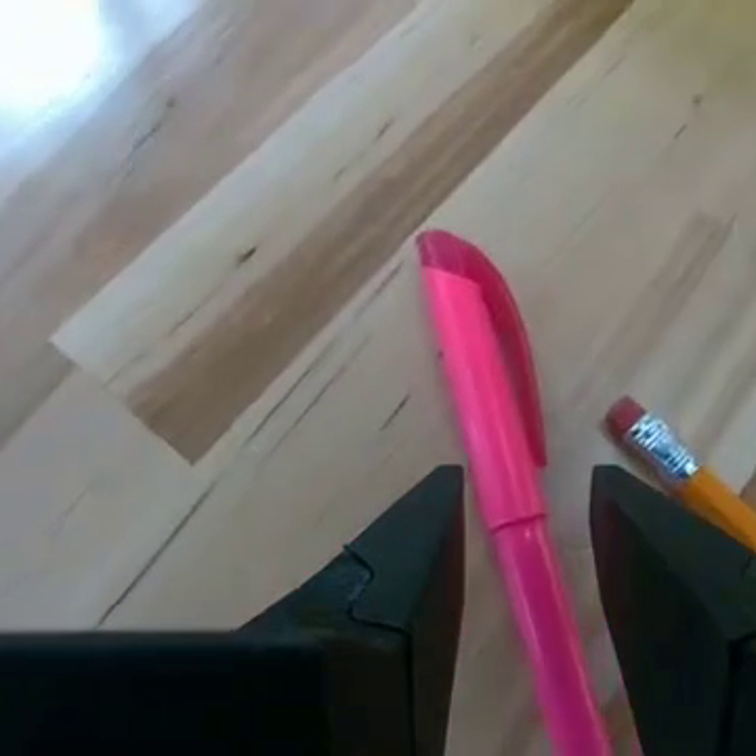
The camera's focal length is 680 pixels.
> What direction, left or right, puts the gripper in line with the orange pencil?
right
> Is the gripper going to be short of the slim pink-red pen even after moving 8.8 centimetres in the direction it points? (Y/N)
N.
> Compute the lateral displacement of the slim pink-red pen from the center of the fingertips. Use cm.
1.0 to the left
